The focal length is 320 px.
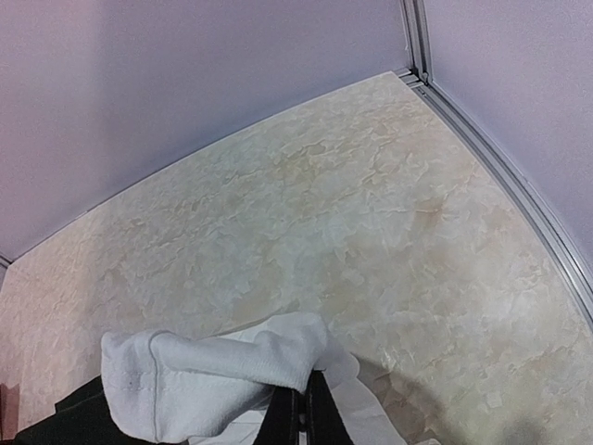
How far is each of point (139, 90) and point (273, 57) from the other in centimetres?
23.3

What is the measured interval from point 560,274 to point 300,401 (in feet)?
0.999

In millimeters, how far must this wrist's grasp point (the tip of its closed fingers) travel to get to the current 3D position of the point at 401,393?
196

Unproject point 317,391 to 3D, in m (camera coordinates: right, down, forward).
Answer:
(0.005, 0.046, 0.077)

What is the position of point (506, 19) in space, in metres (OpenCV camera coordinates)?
(0.233, -0.226, 0.249)

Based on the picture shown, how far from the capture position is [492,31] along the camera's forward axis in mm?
286

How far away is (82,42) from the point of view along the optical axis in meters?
0.363

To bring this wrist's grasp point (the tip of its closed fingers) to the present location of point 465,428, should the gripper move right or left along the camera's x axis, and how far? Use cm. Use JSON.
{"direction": "right", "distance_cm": 14.0}

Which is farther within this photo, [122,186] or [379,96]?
[122,186]

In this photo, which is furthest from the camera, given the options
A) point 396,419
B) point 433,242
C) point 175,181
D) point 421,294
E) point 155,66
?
point 175,181

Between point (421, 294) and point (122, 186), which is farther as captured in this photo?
point (122, 186)

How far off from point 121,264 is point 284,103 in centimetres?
39.3

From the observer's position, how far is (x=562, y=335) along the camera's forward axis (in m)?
0.206

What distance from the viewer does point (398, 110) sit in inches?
17.35

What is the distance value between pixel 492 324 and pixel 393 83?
40.6 cm

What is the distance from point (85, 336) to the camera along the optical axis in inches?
15.54

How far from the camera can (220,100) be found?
20.11 inches

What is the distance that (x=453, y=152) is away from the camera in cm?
36.5

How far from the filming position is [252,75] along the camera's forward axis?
0.487 m

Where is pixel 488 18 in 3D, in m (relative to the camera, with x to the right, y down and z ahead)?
(0.230, -0.244, 0.277)

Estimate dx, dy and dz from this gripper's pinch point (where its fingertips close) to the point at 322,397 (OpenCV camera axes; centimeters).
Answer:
(0.5, -0.6, -1.9)

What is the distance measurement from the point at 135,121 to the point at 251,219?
302 mm

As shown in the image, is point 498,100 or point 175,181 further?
point 175,181

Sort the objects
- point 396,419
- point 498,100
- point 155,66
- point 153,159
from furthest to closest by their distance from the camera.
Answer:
point 153,159 → point 155,66 → point 498,100 → point 396,419

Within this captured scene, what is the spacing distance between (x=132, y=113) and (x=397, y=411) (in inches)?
22.66

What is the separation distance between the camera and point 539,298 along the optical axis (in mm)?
234

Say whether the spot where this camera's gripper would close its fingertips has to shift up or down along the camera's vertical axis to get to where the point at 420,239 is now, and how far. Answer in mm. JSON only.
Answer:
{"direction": "up", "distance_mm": 33}
